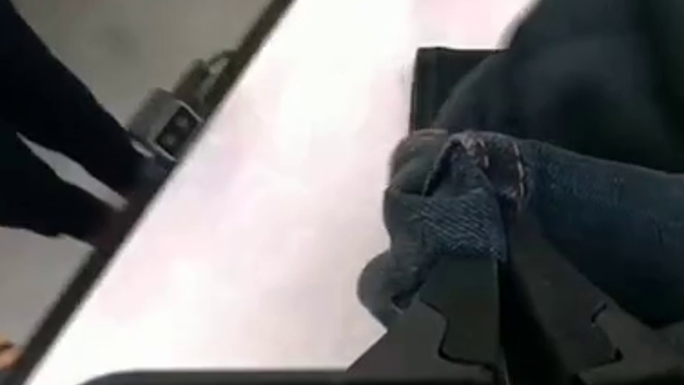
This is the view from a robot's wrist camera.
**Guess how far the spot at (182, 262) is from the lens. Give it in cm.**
Estimated at 50.0 cm.

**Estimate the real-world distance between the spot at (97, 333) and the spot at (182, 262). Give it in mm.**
79 mm or so.

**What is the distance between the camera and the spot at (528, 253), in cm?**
Around 8.7 cm.

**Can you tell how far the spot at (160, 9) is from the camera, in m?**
1.530 m from the camera.

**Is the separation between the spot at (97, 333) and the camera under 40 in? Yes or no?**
yes

